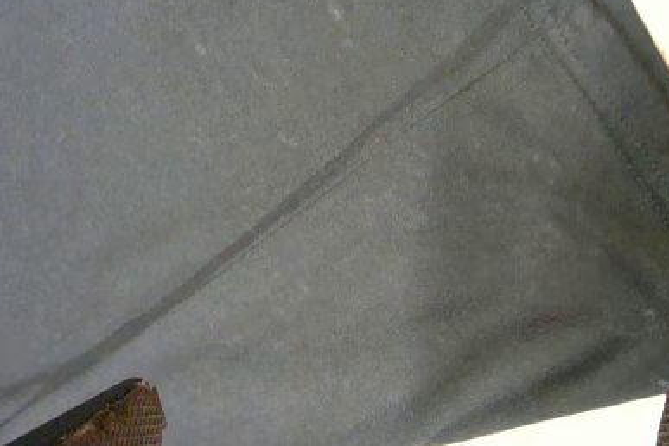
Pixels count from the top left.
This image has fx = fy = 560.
fingertip distance (the black fabric at (x=294, y=172)) (mm): 140
